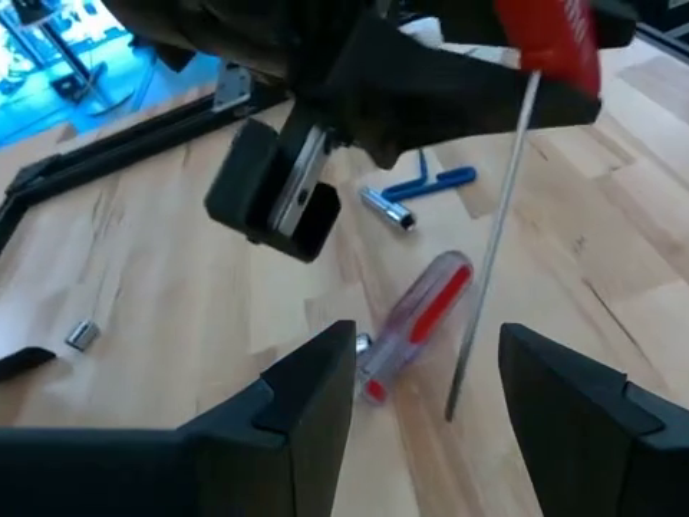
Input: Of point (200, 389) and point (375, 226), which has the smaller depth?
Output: point (200, 389)
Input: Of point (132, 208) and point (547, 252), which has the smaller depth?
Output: point (547, 252)
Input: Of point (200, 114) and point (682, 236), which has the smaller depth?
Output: point (682, 236)
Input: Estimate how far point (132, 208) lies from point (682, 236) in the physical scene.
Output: roughly 519 mm
